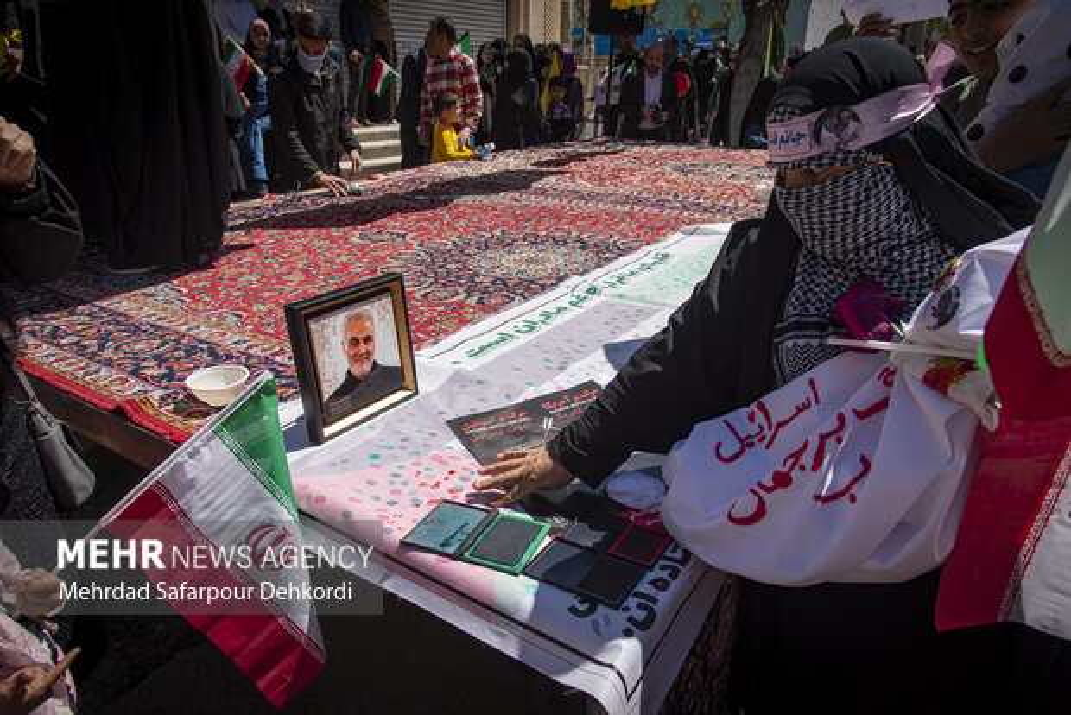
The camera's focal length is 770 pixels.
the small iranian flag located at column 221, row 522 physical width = 0.9 feet
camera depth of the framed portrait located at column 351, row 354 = 4.8 feet
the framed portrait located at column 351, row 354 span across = 0.8 feet
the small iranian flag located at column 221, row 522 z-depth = 3.5 feet
